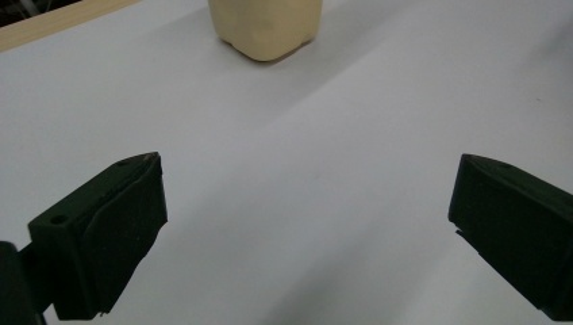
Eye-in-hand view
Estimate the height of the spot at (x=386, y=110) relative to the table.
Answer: 0.0 inches
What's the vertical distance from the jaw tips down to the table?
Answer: 2.8 inches
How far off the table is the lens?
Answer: 6.4 inches
